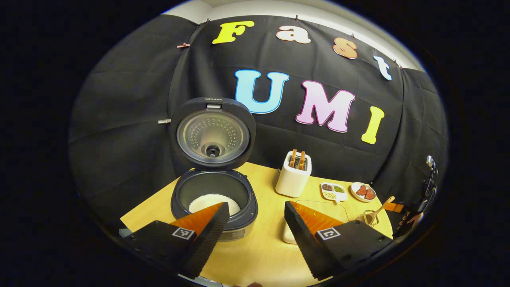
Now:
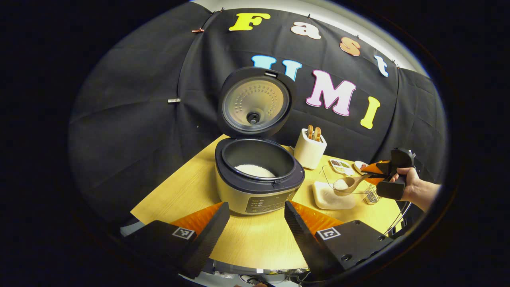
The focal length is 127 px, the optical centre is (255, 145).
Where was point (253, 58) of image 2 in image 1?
[236, 73]
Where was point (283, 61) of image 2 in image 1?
[269, 74]
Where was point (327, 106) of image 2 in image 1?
[321, 122]
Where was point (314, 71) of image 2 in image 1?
[304, 82]
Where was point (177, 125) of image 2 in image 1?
[169, 144]
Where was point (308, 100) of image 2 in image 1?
[298, 118]
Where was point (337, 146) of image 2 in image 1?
[333, 167]
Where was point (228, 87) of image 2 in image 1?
[177, 123]
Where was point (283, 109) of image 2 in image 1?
[244, 142]
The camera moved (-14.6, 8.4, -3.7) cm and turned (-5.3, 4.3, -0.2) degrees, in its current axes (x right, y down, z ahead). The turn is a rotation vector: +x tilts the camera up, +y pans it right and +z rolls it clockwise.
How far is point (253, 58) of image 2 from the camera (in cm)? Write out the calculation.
Same point in image 1: (236, 73)
Lens distortion: too large to triangulate
Depth ~ 64.9 cm
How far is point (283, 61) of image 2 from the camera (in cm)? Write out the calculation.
Same point in image 1: (269, 74)
Lens distortion: too large to triangulate
Depth ~ 63.5 cm
